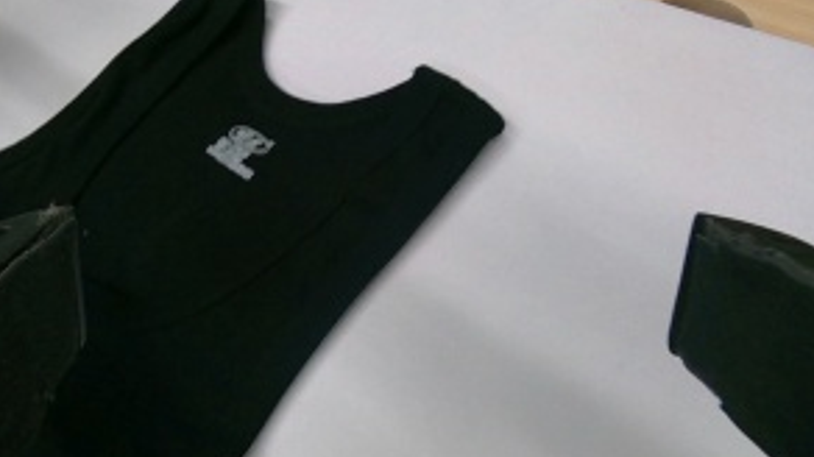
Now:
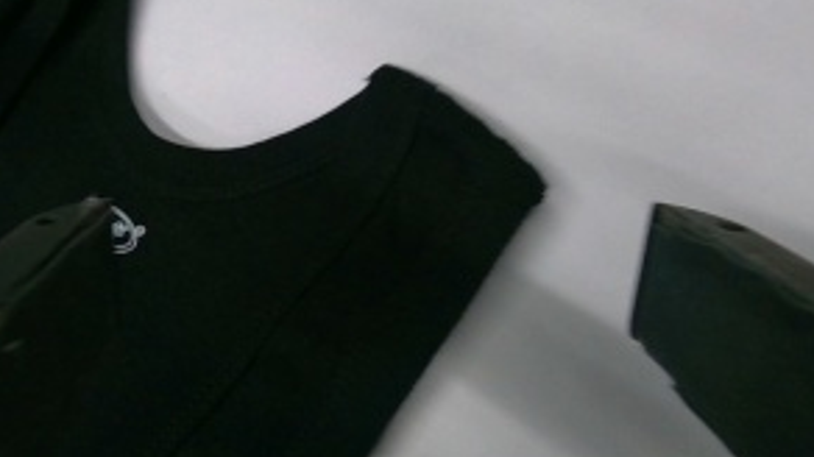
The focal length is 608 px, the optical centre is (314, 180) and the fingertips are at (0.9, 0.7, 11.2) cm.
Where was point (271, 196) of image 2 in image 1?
[353, 126]
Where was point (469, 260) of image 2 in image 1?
[458, 161]
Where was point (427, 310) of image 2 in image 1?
[436, 180]
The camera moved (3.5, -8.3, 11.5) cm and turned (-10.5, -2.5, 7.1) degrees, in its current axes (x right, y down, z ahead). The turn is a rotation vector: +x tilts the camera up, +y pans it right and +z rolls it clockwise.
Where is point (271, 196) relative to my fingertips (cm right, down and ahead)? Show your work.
Same point in image 1: (353, 126)
Lens distortion: small
Without the rotation = (353, 126) rotated by (10.5, 2.5, -7.1) degrees = (367, 4)
Parallax in y = 4 - 196 = -192 px
Pixels from centre = 4 - 180 = -176 px
Depth = (focal length × move down - pixels from centre × move ahead) / parallax = (608 × (-8.3) - (-176) × 11.5) / (-192) = (-5046.4 - (-2024)) / (-192) = -3022.4 / (-192) = 15.7 cm
Right of the camera = (x - centre x) × depth / focal length = (271 - 314) × 15.7 / 608 = -1.1 cm
Down from the camera = (y - centre y) × depth / focal length = (196 - 180) × 15.7 / 608 = 0.4 cm
From the fingertips = (right, down, depth) - fingertips = (-1.1, 0.4, 15.7) - (0.9, 0.7, 11.2) = (-2.0, -0.3, 4.5) cm
Between the fingers? no
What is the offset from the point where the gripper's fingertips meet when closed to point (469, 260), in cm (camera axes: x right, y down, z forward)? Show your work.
Same point in image 1: (458, 161)
Lens distortion: small
Without the rotation = (458, 161) rotated by (10.5, 2.5, -7.1) degrees = (480, 27)
Parallax in y = 27 - 260 = -233 px
Pixels from centre = 27 - 180 = -153 px
Depth = (focal length × move down - pixels from centre × move ahead) / parallax = (608 × (-8.3) - (-153) × 11.5) / (-233) = (-5046.4 - (-1759.5)) / (-233) = -3286.9 / (-233) = 14.1 cm
Right of the camera = (x - centre x) × depth / focal length = (469 - 314) × 14.1 / 608 = 3.6 cm
Down from the camera = (y - centre y) × depth / focal length = (260 - 180) × 14.1 / 608 = 1.9 cm
From the fingertips = (right, down, depth) - fingertips = (3.6, 1.9, 14.1) - (0.9, 0.7, 11.2) = (2.7, 1.2, 2.9) cm
Between the fingers? no
